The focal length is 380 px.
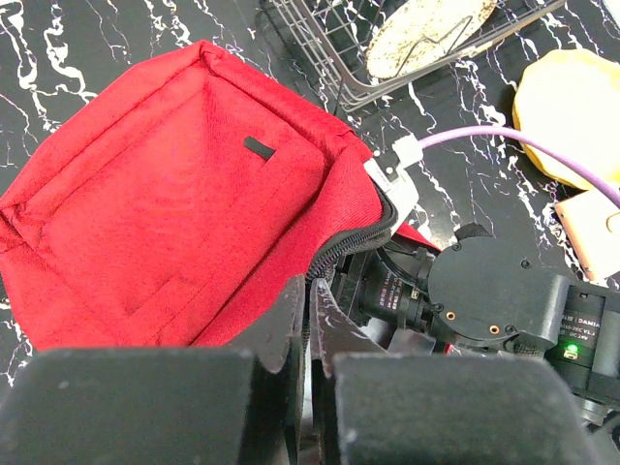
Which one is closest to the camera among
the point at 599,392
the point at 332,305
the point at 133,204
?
the point at 332,305

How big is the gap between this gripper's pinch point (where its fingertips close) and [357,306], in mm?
143

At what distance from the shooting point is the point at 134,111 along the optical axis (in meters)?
0.392

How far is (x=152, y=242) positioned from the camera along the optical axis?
1.239 feet

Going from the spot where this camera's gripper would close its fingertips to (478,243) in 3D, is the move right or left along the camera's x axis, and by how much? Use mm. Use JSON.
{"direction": "right", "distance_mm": 96}

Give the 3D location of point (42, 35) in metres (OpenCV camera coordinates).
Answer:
(-0.310, -0.231, 0.431)

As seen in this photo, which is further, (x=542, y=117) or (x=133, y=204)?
(x=542, y=117)

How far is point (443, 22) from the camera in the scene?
42.4 cm

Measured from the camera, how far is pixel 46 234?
0.366m

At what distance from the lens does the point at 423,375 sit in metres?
0.032

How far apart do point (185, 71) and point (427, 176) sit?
12.05 inches

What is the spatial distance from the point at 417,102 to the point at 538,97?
16.5 cm

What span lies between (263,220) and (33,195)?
225mm

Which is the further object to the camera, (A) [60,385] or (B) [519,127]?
(B) [519,127]

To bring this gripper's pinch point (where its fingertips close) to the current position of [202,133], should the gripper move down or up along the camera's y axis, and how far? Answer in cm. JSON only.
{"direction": "up", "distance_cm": 13.0}

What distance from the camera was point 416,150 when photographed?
29.4 centimetres

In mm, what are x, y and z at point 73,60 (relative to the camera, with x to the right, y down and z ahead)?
(-275, -203, 431)

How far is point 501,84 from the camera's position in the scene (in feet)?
1.649

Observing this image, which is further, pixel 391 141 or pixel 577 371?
pixel 391 141

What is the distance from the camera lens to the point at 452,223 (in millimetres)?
460

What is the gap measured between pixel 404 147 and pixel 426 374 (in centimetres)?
28.2

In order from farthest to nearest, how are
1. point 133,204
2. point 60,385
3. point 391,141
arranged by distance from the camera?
point 391,141, point 133,204, point 60,385

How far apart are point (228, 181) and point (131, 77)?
149 millimetres

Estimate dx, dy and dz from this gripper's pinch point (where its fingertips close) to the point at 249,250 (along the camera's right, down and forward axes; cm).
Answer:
(-6.1, -0.5, 23.6)

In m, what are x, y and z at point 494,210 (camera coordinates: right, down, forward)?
(0.229, -0.032, 0.470)

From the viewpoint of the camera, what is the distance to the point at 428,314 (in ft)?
0.887

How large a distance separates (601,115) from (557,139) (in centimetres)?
7.9
